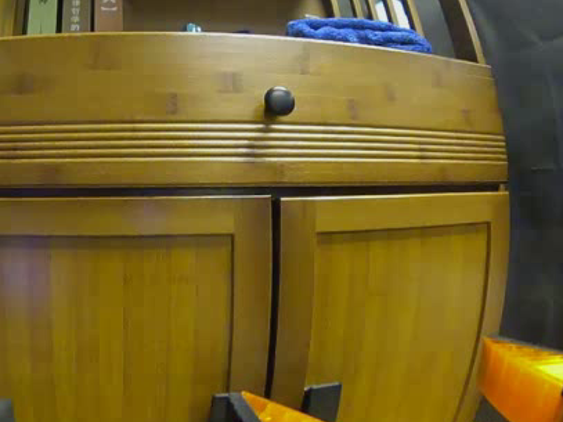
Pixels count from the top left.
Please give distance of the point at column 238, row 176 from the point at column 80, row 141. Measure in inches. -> Close to 5.3in.
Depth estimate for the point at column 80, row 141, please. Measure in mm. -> About 321mm.
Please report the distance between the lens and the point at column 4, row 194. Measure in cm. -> Maybe 30.1cm.
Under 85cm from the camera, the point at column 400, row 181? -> yep
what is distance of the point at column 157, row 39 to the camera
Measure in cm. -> The camera is 34.9cm from the point at column 157, row 39.
